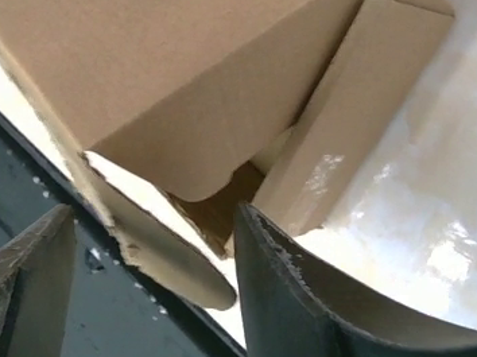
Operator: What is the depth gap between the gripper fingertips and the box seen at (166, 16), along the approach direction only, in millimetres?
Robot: Roughly 36 millimetres.
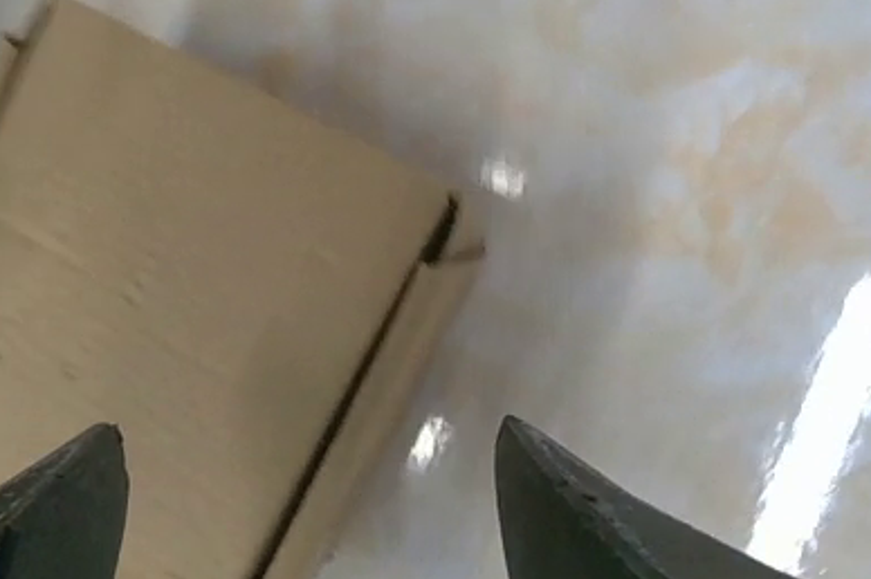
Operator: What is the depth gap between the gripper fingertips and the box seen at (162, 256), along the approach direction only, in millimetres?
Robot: Roughly 52 millimetres.
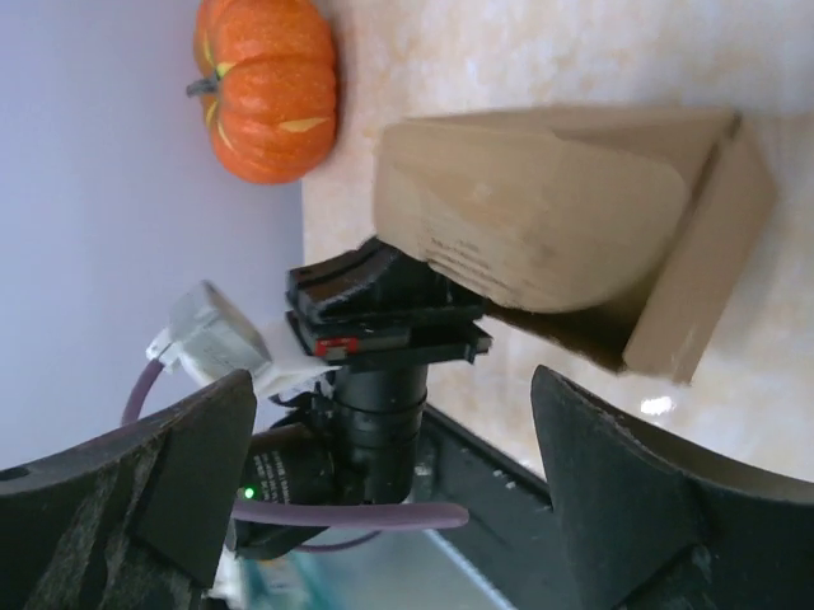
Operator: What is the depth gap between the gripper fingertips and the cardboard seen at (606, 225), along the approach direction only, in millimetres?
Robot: Roughly 33 millimetres.
